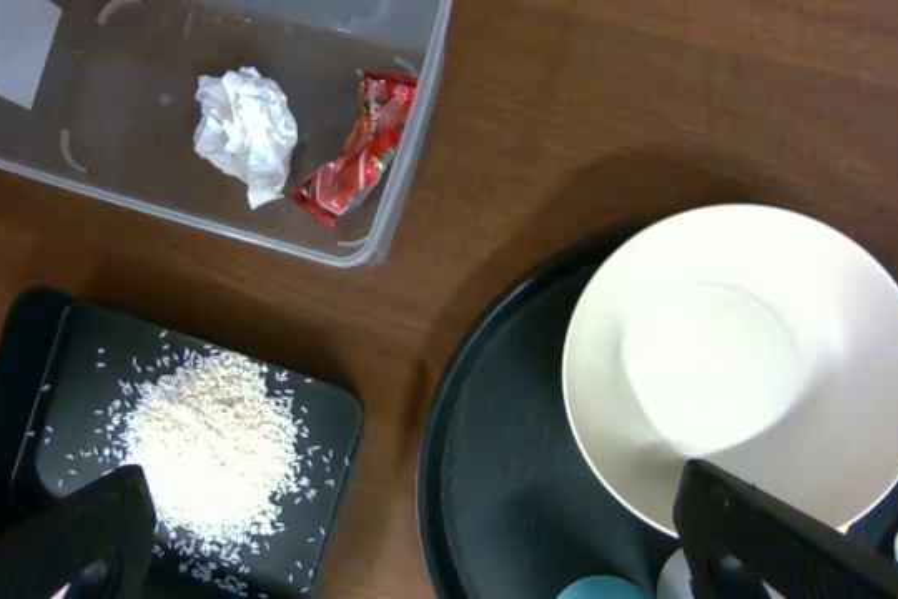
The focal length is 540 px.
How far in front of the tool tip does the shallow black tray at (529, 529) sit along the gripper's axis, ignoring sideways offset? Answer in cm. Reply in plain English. 19.3cm more.
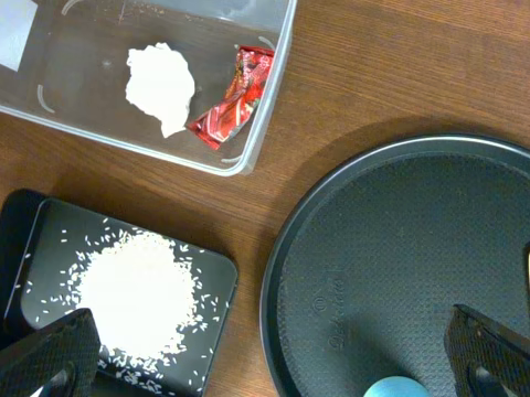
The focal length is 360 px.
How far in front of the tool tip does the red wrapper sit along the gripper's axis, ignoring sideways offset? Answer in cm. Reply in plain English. 30.2cm more.
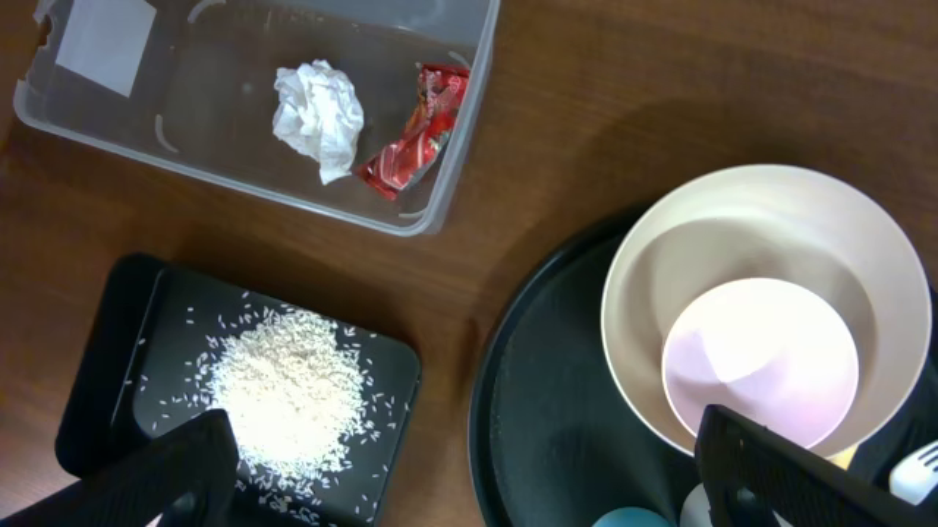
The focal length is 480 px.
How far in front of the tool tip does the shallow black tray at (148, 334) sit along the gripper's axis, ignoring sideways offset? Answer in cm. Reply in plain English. 27.2cm more.
